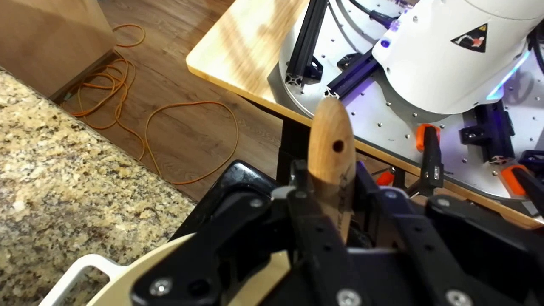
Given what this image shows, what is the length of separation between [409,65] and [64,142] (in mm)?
488

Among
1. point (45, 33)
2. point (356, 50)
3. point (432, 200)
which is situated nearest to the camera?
point (432, 200)

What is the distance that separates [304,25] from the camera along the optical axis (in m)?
0.483

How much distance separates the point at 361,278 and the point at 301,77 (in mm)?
392

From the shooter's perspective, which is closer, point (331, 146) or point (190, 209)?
point (331, 146)

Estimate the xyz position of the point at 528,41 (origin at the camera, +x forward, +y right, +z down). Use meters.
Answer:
(0.359, 0.293, -0.129)

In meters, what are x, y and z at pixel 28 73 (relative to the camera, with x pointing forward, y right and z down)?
(1.250, -0.982, -0.320)

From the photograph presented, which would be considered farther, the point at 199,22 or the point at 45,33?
the point at 199,22

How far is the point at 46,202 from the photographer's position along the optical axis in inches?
16.11

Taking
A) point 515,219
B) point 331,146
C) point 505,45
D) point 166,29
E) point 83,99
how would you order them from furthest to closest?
point 166,29, point 83,99, point 515,219, point 505,45, point 331,146

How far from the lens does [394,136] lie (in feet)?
1.403

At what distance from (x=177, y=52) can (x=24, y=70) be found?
0.658 metres

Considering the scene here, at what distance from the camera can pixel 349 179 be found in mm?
153

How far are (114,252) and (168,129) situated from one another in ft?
3.613

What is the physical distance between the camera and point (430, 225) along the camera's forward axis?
99mm

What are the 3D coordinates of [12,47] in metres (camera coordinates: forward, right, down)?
(1.145, -0.960, -0.390)

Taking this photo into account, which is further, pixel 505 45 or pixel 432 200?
pixel 505 45

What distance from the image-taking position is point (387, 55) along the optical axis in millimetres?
440

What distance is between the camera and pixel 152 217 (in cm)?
40.6

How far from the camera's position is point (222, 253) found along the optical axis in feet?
0.304

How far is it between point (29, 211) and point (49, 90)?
122.8cm

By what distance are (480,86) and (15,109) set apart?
25.70 inches

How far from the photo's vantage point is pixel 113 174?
431 millimetres
